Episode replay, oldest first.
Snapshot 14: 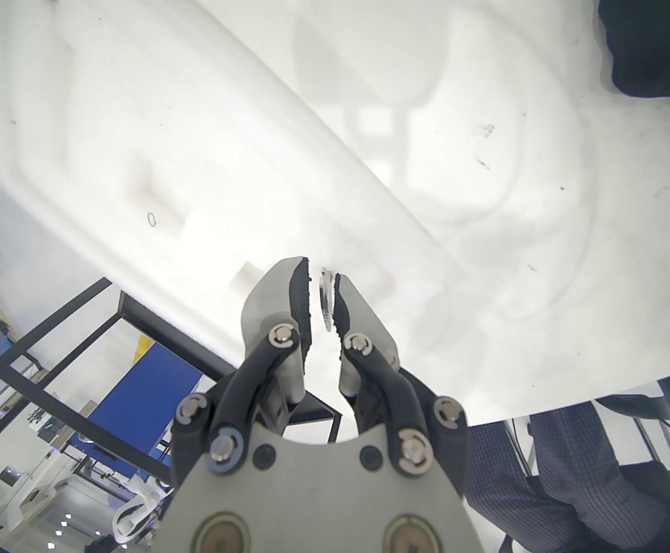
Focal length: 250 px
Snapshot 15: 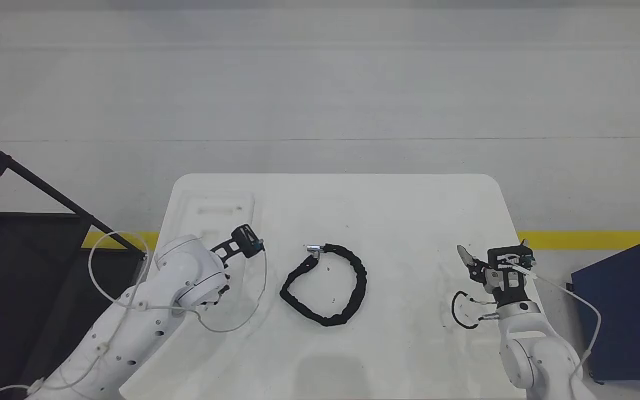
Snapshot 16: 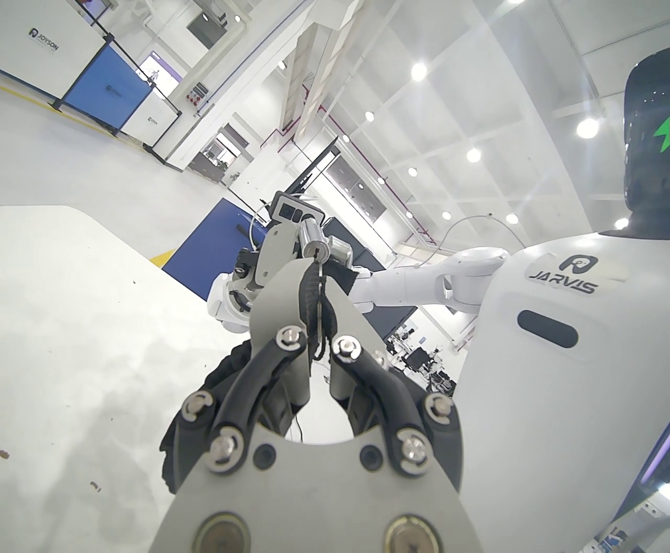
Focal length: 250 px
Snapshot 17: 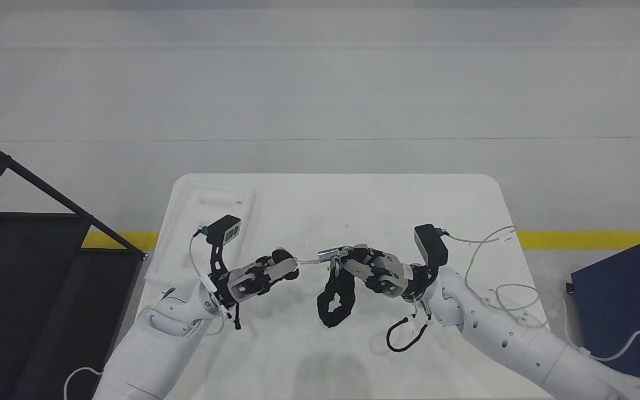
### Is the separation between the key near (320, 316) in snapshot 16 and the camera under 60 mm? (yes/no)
No.

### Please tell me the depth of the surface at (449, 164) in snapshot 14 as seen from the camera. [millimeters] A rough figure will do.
It's about 130 mm away.

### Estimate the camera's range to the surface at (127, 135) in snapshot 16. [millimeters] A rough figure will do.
It's about 4266 mm away.

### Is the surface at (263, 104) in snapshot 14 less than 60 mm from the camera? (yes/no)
No.

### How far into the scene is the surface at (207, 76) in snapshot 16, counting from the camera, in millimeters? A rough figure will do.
Depth: 4287 mm.

